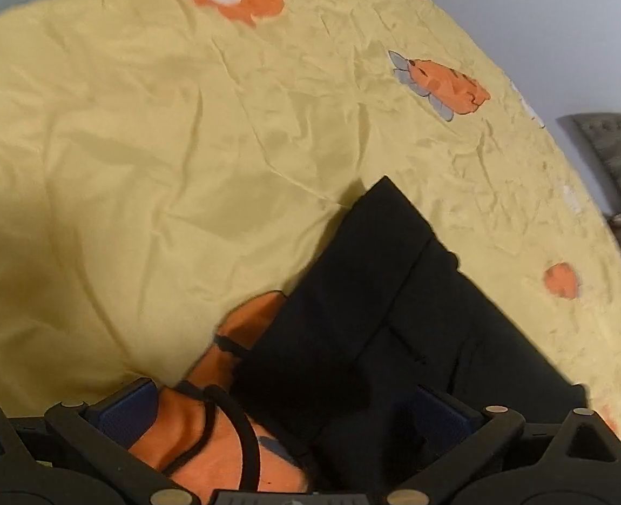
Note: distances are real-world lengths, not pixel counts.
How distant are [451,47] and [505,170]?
0.790 ft

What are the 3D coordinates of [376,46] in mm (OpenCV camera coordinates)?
(69, -213, 374)

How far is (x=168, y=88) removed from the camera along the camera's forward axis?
204mm

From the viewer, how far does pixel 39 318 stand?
0.126m

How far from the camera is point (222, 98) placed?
22.3cm

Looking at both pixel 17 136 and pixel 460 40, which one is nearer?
pixel 17 136

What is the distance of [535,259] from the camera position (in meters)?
0.367

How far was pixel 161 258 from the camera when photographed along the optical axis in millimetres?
165

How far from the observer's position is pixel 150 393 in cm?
11.8

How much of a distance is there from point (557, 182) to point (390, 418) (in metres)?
0.517

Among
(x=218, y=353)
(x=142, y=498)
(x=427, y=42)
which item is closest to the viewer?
(x=142, y=498)

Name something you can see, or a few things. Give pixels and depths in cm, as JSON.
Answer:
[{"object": "black pants", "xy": [404, 314], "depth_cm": 21.2}, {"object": "yellow printed bedsheet", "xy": [106, 169], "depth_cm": 16.5}]

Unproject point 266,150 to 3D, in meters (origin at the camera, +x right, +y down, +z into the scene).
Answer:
(-0.025, -0.058, 0.225)

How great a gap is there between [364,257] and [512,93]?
0.583 m

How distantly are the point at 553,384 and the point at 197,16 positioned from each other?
1.279ft

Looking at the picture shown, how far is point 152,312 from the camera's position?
0.502 ft

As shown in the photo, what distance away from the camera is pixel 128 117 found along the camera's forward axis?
183 mm

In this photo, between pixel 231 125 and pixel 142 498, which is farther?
pixel 231 125
